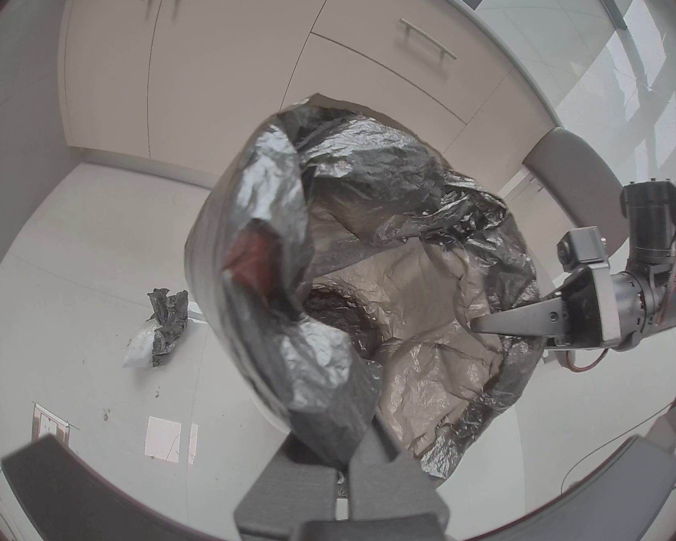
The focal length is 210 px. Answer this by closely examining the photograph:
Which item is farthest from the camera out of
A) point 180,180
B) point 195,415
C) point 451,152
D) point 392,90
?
point 180,180

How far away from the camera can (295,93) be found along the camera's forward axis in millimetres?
410

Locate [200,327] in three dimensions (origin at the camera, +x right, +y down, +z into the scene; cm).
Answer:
(-32.1, 13.2, 43.6)

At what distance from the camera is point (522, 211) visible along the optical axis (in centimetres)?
68.6

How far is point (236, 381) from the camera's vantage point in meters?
0.410

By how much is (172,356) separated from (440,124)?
33.79 inches

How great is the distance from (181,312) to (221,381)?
172 millimetres

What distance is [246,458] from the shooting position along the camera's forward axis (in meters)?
0.325

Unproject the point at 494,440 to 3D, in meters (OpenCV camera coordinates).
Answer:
(0.633, 0.686, 0.584)

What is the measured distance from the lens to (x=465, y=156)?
1.755 feet

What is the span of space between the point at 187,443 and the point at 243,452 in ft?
0.381

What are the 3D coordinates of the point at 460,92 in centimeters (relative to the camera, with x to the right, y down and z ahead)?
(30.3, -44.2, 38.7)

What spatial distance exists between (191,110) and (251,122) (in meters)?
0.171

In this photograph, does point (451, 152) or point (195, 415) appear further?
point (451, 152)

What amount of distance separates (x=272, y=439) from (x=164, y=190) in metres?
0.808

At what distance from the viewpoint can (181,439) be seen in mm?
291

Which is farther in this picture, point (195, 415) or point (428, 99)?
point (428, 99)

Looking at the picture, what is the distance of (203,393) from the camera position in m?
0.365

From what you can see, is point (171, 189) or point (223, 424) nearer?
point (223, 424)

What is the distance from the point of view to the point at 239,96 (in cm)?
39.9

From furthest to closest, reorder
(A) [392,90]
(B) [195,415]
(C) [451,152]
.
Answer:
(C) [451,152] → (A) [392,90] → (B) [195,415]

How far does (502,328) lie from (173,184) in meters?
0.915

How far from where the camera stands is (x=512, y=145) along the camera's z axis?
1.570 feet
